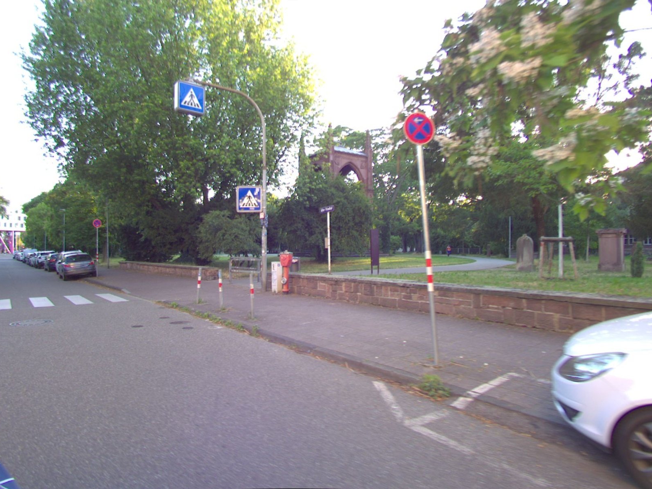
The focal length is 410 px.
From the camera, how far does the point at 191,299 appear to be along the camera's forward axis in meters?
11.7

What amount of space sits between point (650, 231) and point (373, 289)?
3860 centimetres

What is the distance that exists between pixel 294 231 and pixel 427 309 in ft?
61.6

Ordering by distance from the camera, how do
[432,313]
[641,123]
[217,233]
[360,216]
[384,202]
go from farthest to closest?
[384,202], [360,216], [217,233], [432,313], [641,123]

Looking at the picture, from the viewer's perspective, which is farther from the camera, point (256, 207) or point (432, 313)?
point (256, 207)

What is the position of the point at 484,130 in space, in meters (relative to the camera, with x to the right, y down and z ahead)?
(1.76, -1.24, 4.69)

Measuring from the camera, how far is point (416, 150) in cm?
610

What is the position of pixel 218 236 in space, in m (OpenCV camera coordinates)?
(-5.01, -0.34, 18.59)

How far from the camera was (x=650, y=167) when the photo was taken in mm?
3094

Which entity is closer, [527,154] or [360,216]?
[527,154]

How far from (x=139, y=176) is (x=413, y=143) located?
22.2m

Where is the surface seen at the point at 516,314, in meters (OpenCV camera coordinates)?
(3.24, 1.16, 7.21)

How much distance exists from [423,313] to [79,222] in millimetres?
48876

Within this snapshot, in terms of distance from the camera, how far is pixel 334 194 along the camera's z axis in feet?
89.2

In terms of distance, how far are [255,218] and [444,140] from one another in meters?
18.0

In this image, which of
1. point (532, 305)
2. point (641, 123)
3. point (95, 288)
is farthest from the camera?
point (95, 288)

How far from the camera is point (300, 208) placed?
27.1 metres

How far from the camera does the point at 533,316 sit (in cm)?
705

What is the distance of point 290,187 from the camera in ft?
91.4

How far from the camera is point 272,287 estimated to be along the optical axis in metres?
12.6

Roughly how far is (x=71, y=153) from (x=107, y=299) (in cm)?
1545

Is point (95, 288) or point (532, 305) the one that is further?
point (95, 288)

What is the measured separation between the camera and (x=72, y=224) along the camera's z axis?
45414 millimetres
